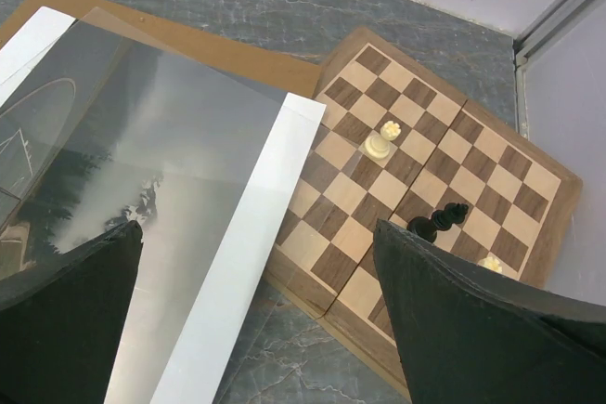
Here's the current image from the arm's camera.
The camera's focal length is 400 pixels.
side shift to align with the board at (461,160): Right 201 millimeters
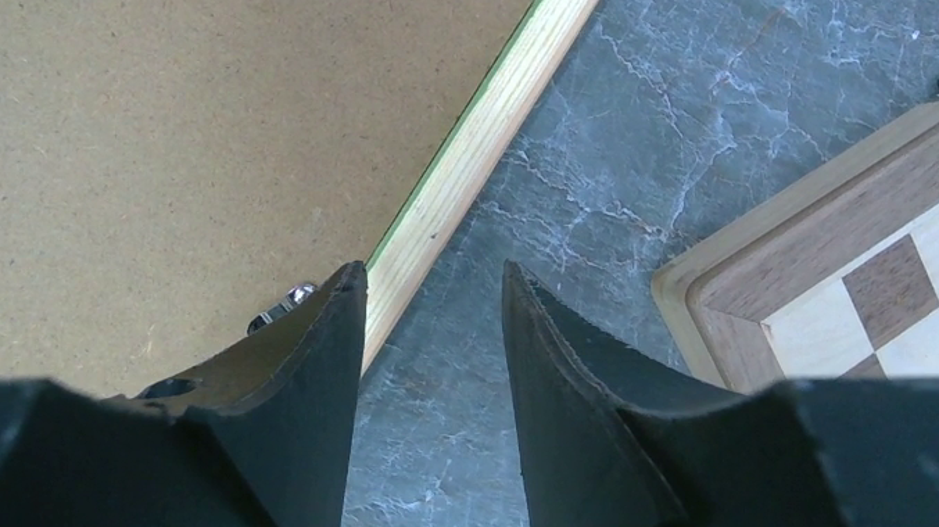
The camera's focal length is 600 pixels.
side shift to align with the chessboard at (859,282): Right 143 millimeters
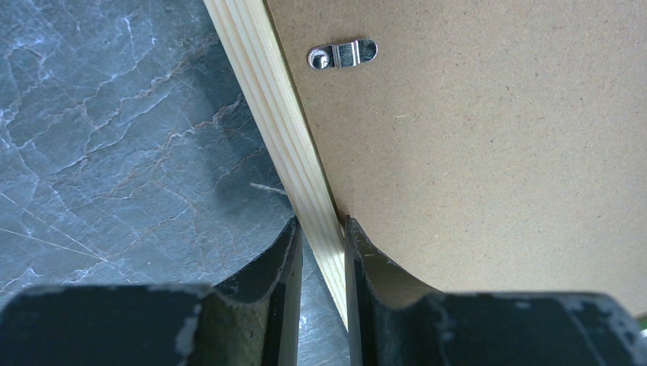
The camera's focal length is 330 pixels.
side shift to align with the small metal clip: Right 8 millimeters
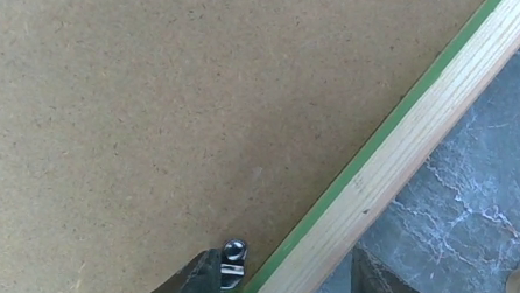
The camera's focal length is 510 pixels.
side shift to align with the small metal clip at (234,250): Left 16 millimeters
